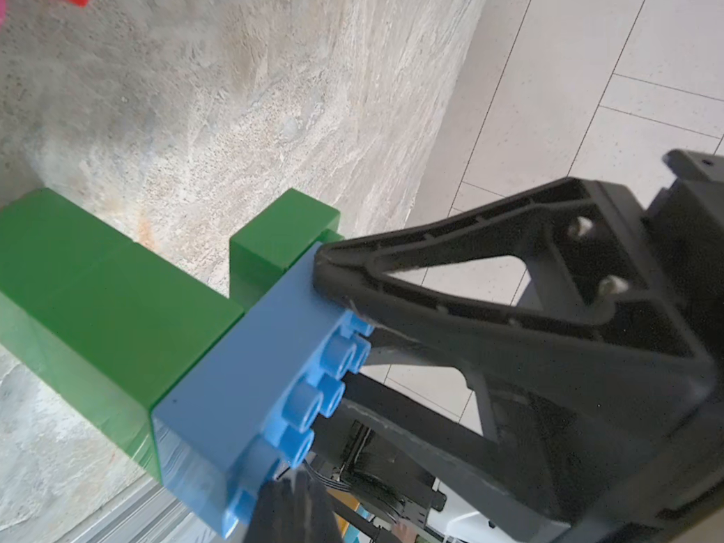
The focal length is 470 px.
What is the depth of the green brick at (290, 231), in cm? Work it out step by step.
Physical size: about 3.7 cm
Opposite edges: (230, 279), (325, 204)
Apparent size = sqrt((325 - 230)^2 + (279 - 204)^2) = 121 px
Distance = focal length * physical size / apparent size = 470 * 3.7 / 121 = 14.4 cm
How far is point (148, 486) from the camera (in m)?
0.258
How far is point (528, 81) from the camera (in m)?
0.608
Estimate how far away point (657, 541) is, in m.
0.116
